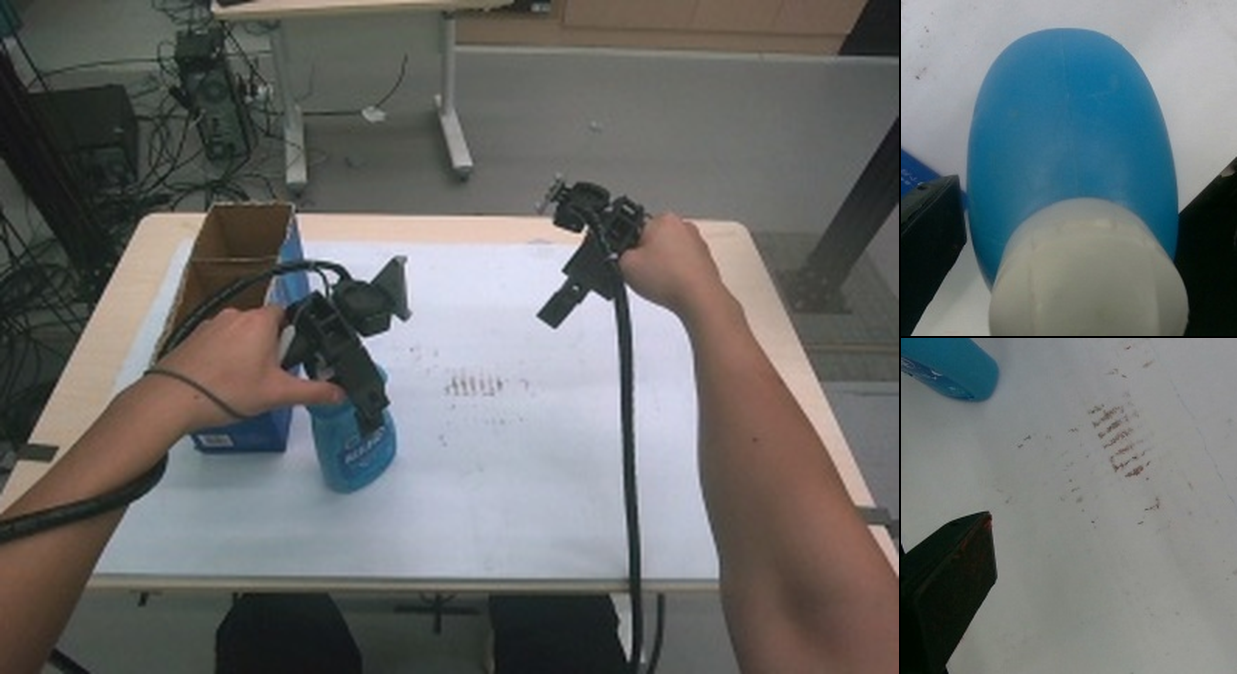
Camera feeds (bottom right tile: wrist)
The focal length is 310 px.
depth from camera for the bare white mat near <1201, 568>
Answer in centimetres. Roughly 29.1 centimetres.
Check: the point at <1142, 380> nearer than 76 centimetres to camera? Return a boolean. True
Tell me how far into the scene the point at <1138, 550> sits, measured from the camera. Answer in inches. Roughly 12.3 inches.
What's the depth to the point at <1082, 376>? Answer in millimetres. Roughly 343 millimetres.
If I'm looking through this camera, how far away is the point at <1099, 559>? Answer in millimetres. Roughly 327 millimetres.
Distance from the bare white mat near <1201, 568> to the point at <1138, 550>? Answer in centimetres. Roughly 6.5 centimetres.
